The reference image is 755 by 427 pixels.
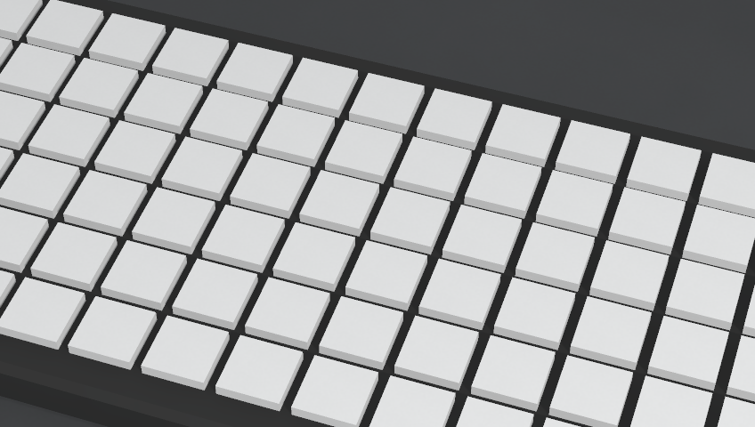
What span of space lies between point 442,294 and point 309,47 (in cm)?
9.7

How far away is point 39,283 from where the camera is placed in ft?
1.50

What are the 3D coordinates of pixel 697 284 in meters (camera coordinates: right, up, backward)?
(0.079, -0.017, -0.457)

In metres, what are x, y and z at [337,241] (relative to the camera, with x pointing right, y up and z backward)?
(-0.010, -0.007, -0.466)

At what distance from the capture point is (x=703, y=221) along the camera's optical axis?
47.0 centimetres

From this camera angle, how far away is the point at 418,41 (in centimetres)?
53.9

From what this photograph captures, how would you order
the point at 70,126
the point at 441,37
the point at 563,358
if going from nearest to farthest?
the point at 563,358, the point at 70,126, the point at 441,37

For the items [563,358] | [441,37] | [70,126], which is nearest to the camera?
[563,358]

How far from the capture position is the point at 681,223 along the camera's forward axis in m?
0.47

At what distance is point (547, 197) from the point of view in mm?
476

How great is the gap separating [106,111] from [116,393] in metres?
0.09

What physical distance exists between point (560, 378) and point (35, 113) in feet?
0.53

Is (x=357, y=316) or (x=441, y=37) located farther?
(x=441, y=37)

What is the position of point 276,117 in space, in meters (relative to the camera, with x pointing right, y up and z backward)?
(-0.027, 0.025, -0.495)

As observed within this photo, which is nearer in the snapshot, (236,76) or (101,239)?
(101,239)

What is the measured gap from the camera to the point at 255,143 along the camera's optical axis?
493mm

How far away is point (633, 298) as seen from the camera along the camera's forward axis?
0.45 meters

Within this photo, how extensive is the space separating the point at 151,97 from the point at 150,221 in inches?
1.76

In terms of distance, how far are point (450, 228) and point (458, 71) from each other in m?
0.07

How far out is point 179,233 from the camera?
0.47m

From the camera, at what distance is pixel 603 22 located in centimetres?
54.4

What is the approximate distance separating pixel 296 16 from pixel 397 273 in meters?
0.12

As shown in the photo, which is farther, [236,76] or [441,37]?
[441,37]
